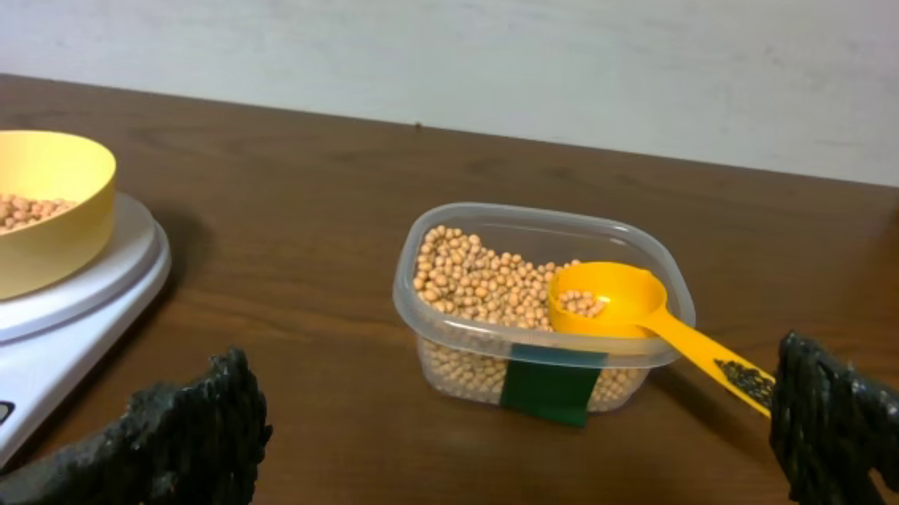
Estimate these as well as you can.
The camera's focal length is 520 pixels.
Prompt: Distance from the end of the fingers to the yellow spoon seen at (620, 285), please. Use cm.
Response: About 22.4 centimeters from the yellow spoon seen at (620, 285).

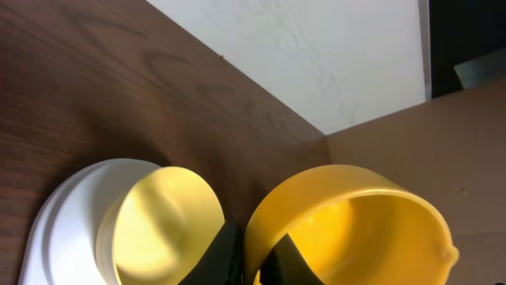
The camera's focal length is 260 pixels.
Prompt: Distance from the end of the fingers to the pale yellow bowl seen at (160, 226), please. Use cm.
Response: About 19.1 centimeters from the pale yellow bowl seen at (160, 226).

